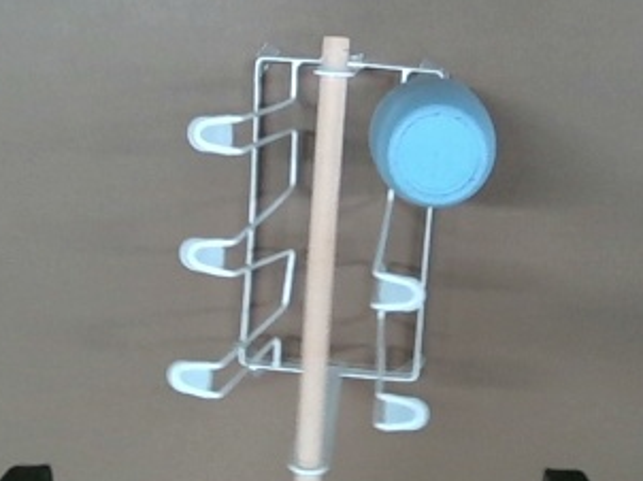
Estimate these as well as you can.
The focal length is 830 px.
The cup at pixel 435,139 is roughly 6.5 centimetres across.
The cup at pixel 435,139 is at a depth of 42.6 centimetres.
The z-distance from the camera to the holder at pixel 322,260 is 42.7 centimetres.
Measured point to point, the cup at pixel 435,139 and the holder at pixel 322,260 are 8.5 centimetres apart.
